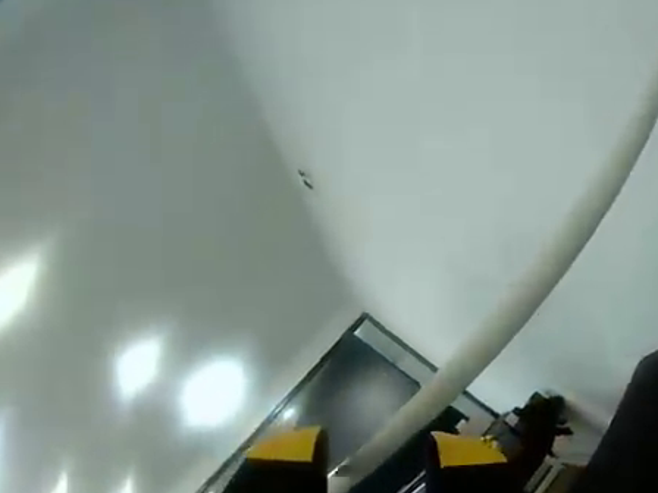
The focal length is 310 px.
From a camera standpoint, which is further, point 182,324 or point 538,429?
point 182,324

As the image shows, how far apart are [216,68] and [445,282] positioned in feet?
4.525

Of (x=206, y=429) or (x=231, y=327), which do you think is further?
(x=206, y=429)

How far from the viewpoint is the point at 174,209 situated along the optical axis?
1.387 m

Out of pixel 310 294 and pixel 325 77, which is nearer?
pixel 325 77

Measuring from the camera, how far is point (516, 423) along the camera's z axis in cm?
114.5

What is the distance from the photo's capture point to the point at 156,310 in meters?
1.569

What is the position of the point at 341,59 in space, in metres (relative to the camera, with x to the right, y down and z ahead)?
(0.014, -0.515, 0.740)

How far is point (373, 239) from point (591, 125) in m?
1.201

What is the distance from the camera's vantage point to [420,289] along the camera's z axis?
151.5 centimetres

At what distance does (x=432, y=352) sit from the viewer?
7.659 feet

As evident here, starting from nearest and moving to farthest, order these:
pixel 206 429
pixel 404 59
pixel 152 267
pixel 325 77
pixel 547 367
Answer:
pixel 404 59, pixel 325 77, pixel 547 367, pixel 152 267, pixel 206 429

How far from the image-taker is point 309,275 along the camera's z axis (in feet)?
7.393

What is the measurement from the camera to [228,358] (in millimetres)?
2125

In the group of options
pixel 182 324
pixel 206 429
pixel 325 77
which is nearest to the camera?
pixel 325 77

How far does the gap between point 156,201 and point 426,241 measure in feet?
3.994

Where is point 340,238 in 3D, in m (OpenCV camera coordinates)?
(0.067, -0.050, 1.905)

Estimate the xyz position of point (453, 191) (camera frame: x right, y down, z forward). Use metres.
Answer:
(0.336, -0.161, 0.804)

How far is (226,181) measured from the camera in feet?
4.929

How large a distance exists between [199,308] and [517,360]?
1.780 m

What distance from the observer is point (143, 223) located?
1.310 m

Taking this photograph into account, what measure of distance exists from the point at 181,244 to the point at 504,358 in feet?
5.740

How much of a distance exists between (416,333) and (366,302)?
24.72 inches
